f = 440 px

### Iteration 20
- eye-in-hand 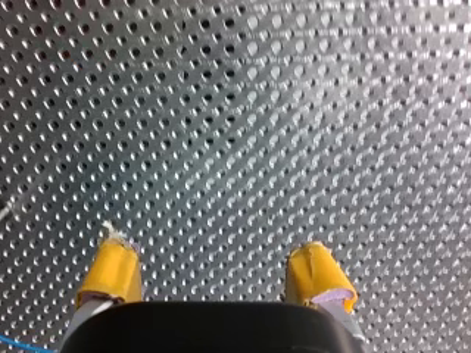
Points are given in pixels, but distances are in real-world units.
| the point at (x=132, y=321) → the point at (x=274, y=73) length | 331 mm. |
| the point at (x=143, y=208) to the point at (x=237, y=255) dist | 108 mm. |
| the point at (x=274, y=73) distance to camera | 388 mm. |

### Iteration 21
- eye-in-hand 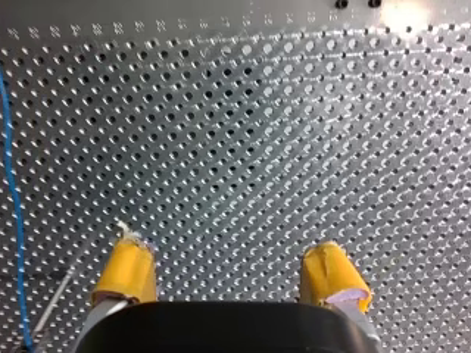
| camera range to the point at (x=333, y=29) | 422 mm. |
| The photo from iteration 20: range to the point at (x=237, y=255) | 452 mm. |
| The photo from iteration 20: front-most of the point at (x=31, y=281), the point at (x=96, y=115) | The point at (x=96, y=115). |
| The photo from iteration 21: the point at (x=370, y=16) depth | 419 mm. |
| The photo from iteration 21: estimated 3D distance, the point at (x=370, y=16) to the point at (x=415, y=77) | 75 mm. |
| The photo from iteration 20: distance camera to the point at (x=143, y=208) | 428 mm. |
